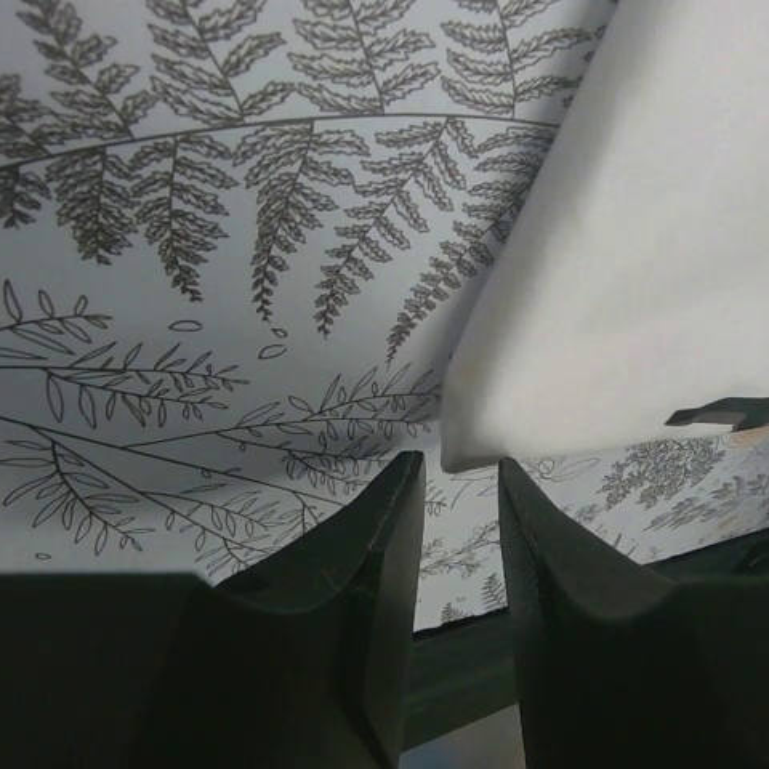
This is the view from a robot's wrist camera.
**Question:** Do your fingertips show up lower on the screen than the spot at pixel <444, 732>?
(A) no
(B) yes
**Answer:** A

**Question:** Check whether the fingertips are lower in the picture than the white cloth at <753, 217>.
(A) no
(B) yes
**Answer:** B

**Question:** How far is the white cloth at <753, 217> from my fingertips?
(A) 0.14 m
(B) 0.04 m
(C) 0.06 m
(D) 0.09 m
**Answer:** D

